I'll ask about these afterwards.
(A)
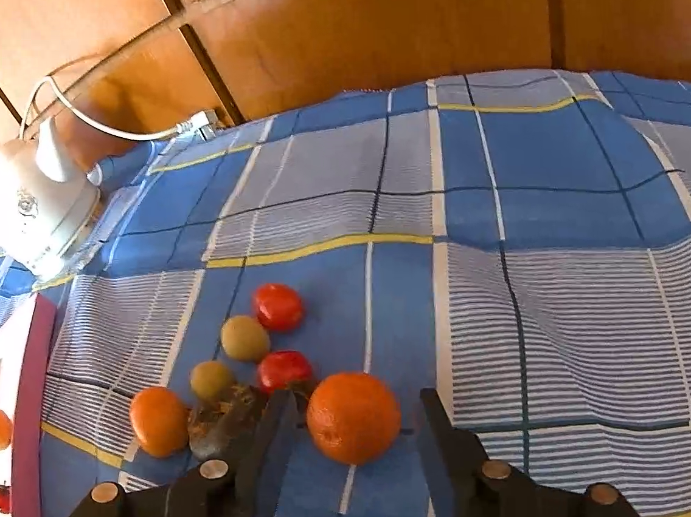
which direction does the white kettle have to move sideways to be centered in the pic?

right

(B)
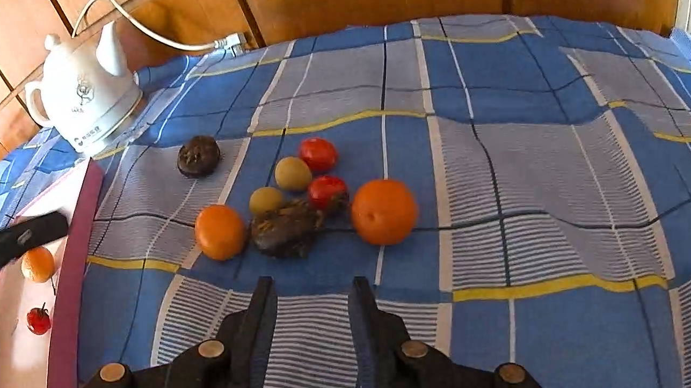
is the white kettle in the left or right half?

left

